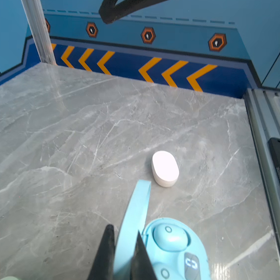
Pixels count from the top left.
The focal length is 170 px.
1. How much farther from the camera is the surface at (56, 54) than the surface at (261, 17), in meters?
That's about 0.207 m.
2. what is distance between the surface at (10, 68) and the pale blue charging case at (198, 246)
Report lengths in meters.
approx 0.703 m
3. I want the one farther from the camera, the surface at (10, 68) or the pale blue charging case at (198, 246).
The surface at (10, 68).
